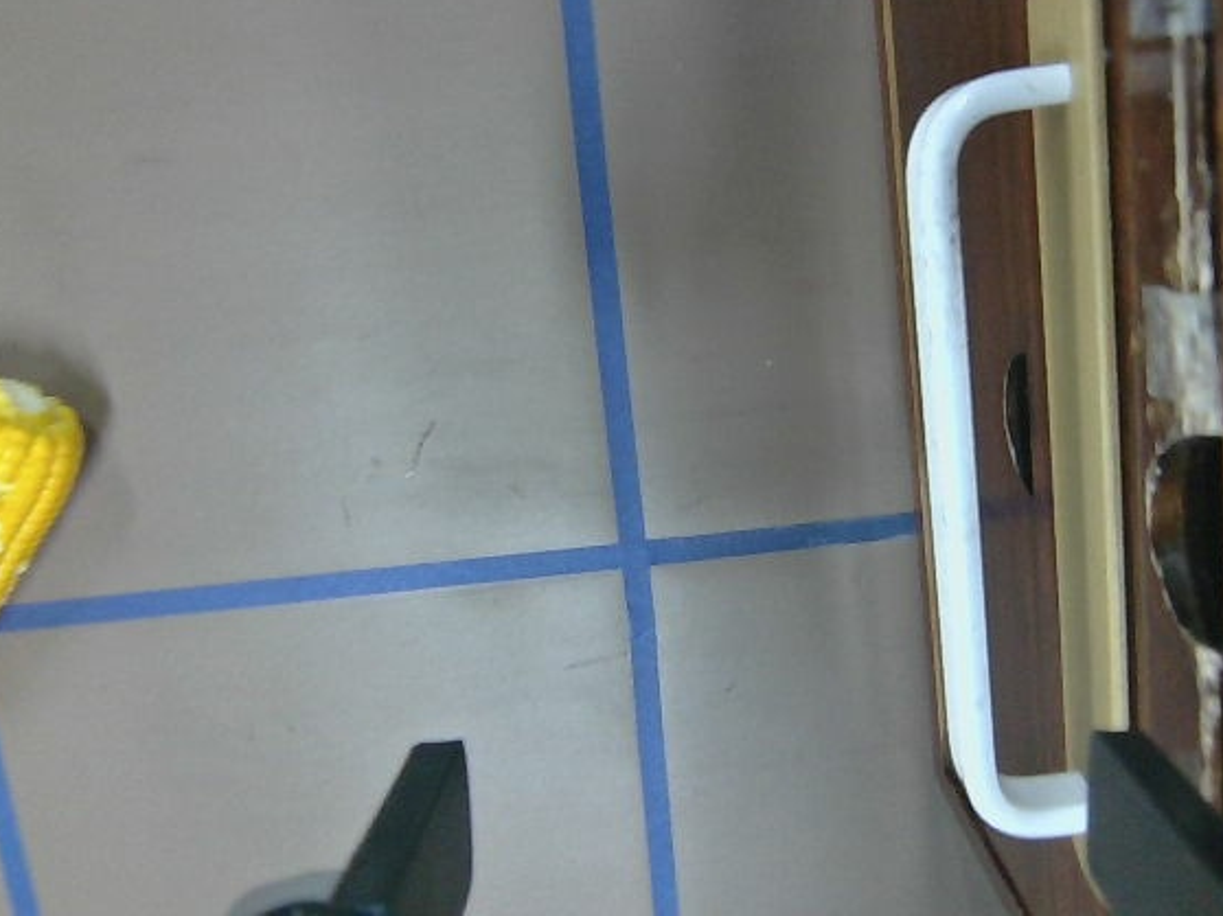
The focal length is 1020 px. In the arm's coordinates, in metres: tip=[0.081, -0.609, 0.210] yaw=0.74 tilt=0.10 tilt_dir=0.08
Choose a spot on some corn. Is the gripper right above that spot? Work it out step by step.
Corn: at (31, 428)
Where the gripper would land: (685, 452)
Gap right in the image ≈ -0.208 m
Gap up in the image ≈ 0.023 m
Image right, in the arm's axes = (cos(yaw), sin(yaw)) = (cos(0.74), sin(0.74)) = (0.738, 0.674)
Image up, in the arm's axes = (-sin(yaw), cos(yaw)) = (-0.674, 0.738)
Move = gap right × image right + gap up × image up = -0.208 × (0.738, 0.674) + 0.023 × (-0.674, 0.738) = (-0.169, -0.123) m
New position = tip + move = (0.081, -0.609) + (-0.169, -0.123) = (-0.088, -0.732) m
Length of the move = √((-0.169)² + (-0.123)²) = 0.209 m
Lined up (within 0.02 m)? 0.209 ≥ 0.02, so no
